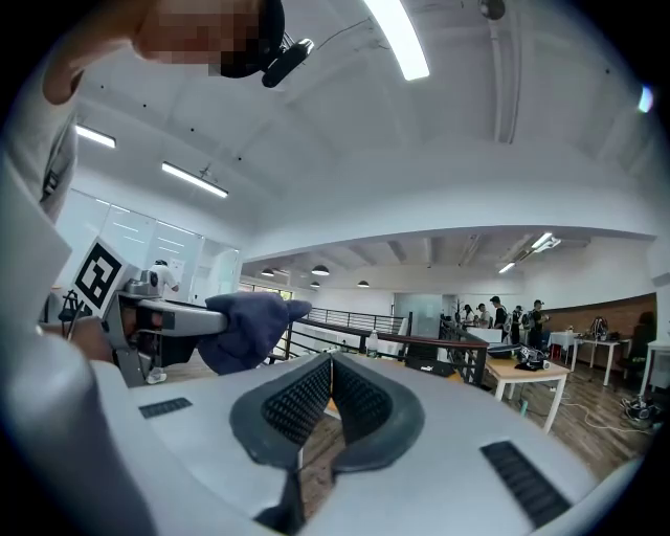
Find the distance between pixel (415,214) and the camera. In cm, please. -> 167
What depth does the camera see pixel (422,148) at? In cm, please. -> 176
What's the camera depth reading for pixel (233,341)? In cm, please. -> 17
